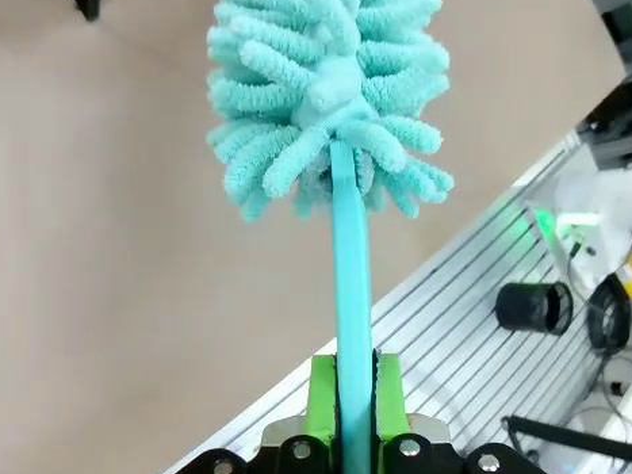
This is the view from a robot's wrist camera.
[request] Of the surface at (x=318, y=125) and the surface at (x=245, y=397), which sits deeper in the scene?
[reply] the surface at (x=245, y=397)
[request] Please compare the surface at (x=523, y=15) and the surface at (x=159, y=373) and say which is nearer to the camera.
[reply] the surface at (x=159, y=373)
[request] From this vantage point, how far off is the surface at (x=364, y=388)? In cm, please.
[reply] 12.6 centimetres
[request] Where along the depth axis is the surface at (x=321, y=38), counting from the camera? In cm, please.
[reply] 12.6 centimetres
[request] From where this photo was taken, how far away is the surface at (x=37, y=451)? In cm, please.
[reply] 34.2 centimetres
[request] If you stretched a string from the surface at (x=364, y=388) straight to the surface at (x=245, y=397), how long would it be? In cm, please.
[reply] 32.6 centimetres
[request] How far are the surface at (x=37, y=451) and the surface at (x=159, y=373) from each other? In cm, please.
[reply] 13.2 centimetres
